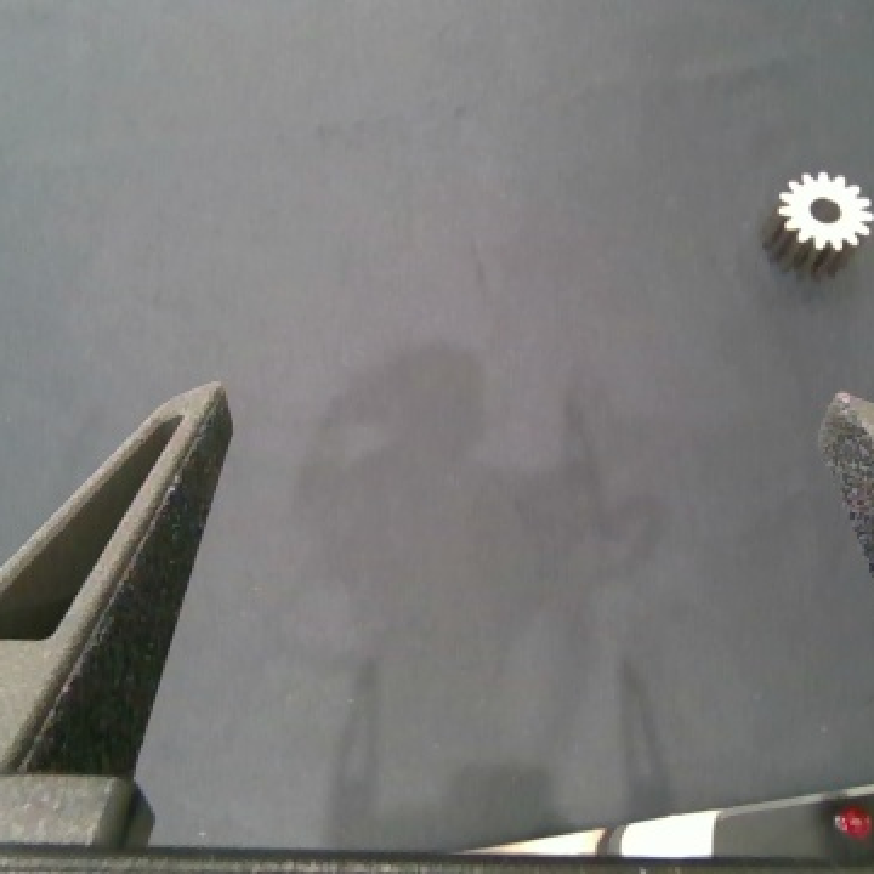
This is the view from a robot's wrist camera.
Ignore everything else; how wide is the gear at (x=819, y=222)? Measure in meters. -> Side to side, the width of the gear at (x=819, y=222) is about 0.039 m.
